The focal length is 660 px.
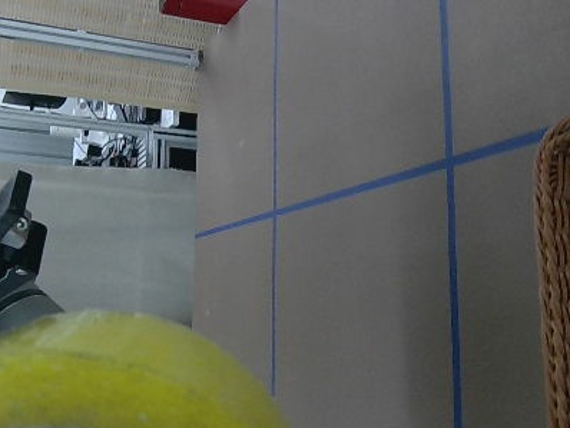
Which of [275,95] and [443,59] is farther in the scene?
[275,95]

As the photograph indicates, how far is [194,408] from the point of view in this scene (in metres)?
0.116

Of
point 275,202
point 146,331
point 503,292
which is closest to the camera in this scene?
point 146,331

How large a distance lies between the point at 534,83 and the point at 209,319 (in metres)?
0.852

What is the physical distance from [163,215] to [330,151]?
115.9 centimetres

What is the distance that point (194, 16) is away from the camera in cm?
126.2

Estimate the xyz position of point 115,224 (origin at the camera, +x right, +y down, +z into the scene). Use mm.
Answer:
(-490, 29, 1876)

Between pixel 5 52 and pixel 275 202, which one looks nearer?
pixel 275 202

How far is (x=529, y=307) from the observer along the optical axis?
0.550m

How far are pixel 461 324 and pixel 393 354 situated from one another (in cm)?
11.6

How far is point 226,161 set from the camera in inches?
48.33

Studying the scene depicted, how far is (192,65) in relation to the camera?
1.404 meters

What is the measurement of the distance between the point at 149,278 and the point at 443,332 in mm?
1375

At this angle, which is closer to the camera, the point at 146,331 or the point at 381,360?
the point at 146,331

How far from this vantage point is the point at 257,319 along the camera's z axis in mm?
1056

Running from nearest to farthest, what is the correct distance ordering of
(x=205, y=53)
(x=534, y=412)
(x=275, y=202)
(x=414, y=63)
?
(x=534, y=412)
(x=414, y=63)
(x=275, y=202)
(x=205, y=53)

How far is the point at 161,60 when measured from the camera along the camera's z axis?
1.369 metres

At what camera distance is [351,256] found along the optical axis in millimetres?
802

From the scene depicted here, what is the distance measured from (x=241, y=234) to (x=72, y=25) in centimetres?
94.0

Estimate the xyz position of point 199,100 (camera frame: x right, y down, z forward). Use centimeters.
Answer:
(-18.4, -24.5, 141.4)

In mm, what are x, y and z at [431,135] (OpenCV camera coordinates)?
(146, -79, 675)

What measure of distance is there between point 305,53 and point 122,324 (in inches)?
33.26

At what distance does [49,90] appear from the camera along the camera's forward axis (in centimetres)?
179.3
